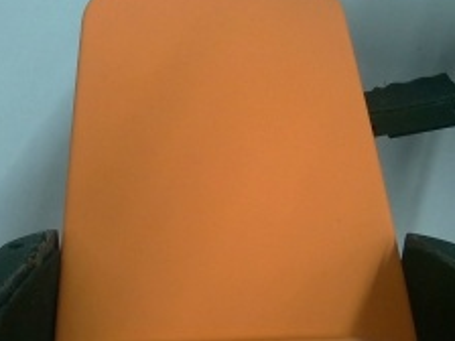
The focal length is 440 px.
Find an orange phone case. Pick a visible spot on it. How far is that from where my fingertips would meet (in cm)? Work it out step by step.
Where the fingertips would meet: pixel (228, 258), depth ≈ 11.4 cm
Orange phone case: pixel (230, 285), depth ≈ 8.3 cm
Ahead = object depth − fingertip depth = 8.3 − 11.4 = -3.1 cm
Right of the fingertips ≈ -0.2 cm
Down from the fingertips ≈ 0.3 cm
Total distance = √(ahead² + right² + down²) = √((-3.1)² + (-0.2)² + 0.3²) = 3.1 cm
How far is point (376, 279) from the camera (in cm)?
8.4
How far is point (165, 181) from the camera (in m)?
0.091
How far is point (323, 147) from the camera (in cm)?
9.5
